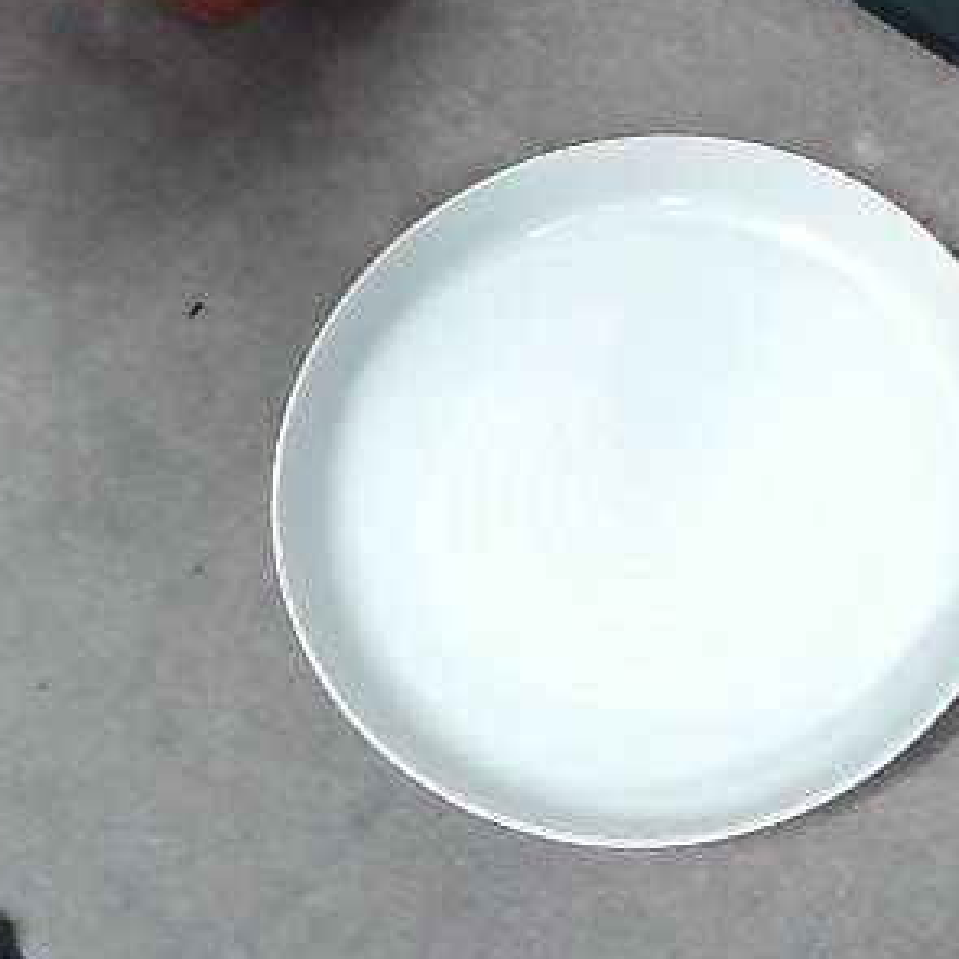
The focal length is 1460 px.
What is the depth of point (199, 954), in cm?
35.6
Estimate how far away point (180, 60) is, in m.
0.438
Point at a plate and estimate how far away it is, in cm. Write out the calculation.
Pixel: (655, 456)
Edges: (655, 138), (655, 843)
Size in the image = 843 − 138 = 705 px
True size ≈ 18.4 cm
Depth = focal length × true size ÷ size in the image = 1460 × 18.4 ÷ 705 = 38.1 cm
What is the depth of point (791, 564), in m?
0.358
